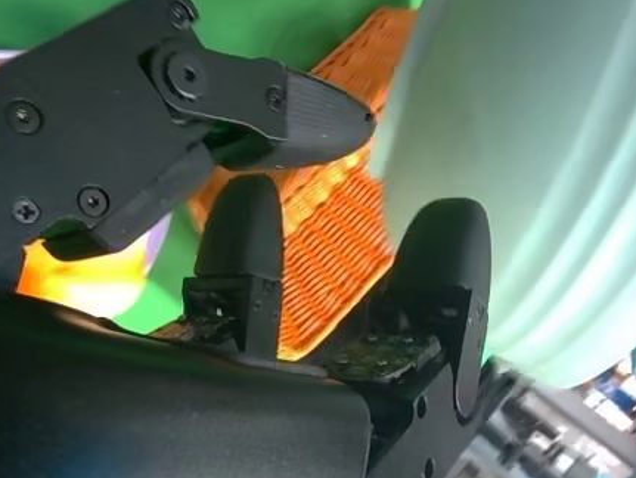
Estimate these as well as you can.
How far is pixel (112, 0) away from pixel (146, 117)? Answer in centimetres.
around 26.0 cm
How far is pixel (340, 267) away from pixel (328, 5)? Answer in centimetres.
around 20.5 cm
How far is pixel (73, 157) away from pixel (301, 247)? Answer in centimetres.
around 42.8 cm
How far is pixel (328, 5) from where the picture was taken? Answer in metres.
around 0.418 m
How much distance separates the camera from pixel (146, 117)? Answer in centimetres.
around 7.7 cm
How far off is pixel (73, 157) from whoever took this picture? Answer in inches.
around 2.7 in
